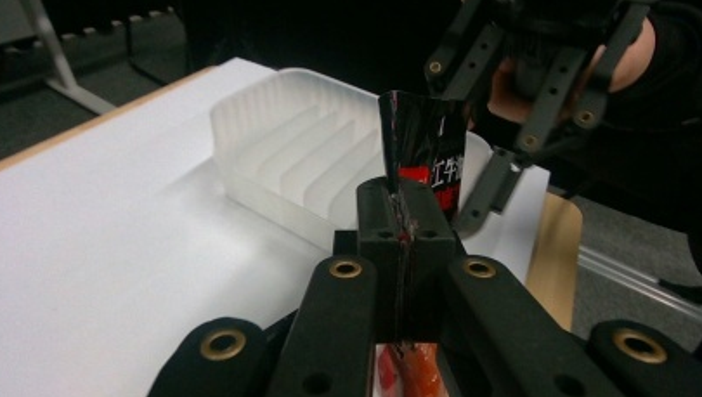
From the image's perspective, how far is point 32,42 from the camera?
72.14 inches

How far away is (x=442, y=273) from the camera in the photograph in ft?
0.245

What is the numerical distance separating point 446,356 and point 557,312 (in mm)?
338

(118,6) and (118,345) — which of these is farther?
(118,6)

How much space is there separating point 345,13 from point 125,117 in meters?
0.811

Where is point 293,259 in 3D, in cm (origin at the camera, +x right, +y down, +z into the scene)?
(-5.1, 5.5, 34.0)

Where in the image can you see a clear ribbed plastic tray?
(292,155)

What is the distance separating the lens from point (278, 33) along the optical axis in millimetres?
1256

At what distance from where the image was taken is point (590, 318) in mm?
1129

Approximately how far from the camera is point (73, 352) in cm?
26.3

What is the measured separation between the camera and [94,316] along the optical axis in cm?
28.3

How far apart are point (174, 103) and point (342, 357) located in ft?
1.750

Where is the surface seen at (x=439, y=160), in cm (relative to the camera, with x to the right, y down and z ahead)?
(3.3, -1.4, 13.8)

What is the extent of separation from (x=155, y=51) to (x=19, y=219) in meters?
2.005

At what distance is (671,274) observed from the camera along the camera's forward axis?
4.119 feet

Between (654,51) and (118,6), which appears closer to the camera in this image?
(654,51)

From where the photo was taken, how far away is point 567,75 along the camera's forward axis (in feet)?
0.488

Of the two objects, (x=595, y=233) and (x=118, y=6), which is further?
(x=118, y=6)
